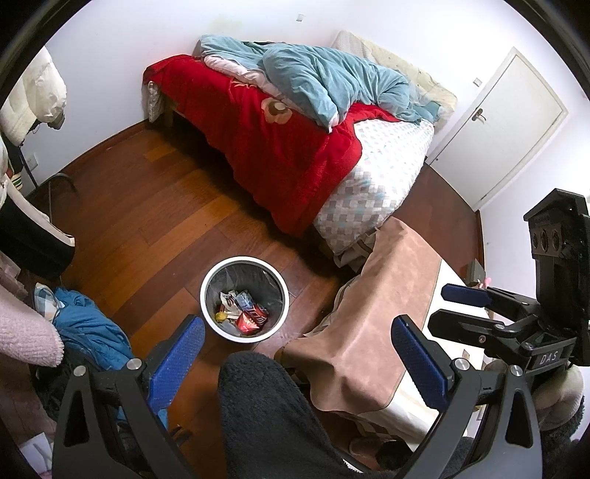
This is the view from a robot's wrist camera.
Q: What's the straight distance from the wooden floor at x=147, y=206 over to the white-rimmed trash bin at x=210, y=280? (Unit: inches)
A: around 25.7 in
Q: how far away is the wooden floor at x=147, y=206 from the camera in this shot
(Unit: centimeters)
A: around 92.2 cm
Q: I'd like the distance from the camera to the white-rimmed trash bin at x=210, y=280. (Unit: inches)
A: around 23.8 in
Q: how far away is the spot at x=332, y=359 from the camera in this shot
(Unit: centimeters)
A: around 44.4 cm
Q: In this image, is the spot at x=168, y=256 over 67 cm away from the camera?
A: yes
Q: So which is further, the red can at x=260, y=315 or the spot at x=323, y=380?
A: the red can at x=260, y=315
